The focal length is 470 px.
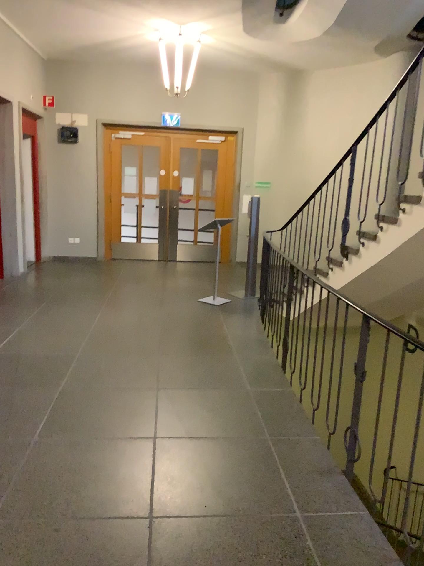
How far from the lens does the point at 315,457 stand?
2.62 metres

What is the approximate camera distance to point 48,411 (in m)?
2.96

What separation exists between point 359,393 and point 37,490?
1640 mm

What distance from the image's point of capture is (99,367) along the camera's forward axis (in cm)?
368

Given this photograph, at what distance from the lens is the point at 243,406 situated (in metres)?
3.19

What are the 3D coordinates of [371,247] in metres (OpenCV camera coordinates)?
(1.36, -0.25, 3.99)

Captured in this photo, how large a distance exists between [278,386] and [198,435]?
965mm

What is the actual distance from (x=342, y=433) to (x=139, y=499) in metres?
1.14

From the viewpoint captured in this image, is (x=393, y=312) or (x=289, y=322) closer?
(x=289, y=322)

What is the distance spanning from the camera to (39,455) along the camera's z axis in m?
2.50

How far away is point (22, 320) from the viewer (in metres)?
4.64

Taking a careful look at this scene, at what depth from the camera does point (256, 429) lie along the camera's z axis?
2898 millimetres

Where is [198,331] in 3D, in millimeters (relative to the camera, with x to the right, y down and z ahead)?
(-123, 542, 4637)

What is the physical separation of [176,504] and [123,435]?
663mm

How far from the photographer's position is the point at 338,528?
2.09m

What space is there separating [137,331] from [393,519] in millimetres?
2948

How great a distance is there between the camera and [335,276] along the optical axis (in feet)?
15.0

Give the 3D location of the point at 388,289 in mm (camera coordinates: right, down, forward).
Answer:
(1635, 118, 4320)

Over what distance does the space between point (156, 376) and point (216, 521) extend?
5.23 feet
